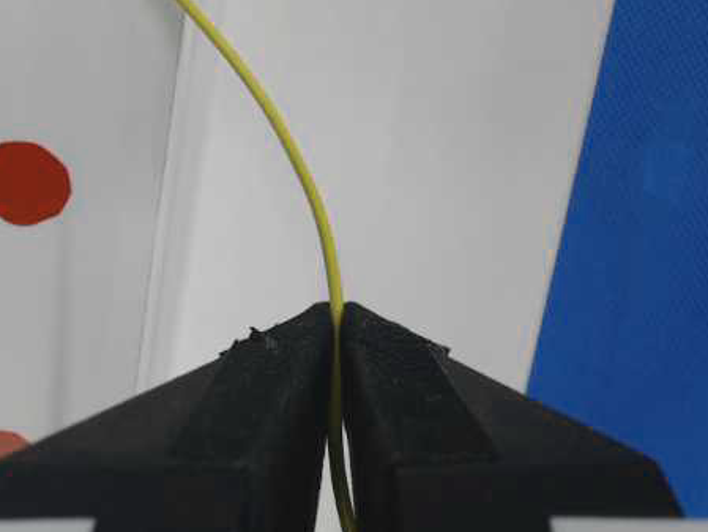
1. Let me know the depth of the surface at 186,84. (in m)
approx. 0.189 metres
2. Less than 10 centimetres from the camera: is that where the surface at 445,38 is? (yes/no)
no
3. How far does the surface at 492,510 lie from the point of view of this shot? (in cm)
approx. 7.2 centimetres
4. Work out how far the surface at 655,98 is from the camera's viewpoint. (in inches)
approx. 8.5 inches
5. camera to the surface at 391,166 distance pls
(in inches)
approx. 8.2 inches
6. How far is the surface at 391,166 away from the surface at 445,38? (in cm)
approx. 2.7 centimetres
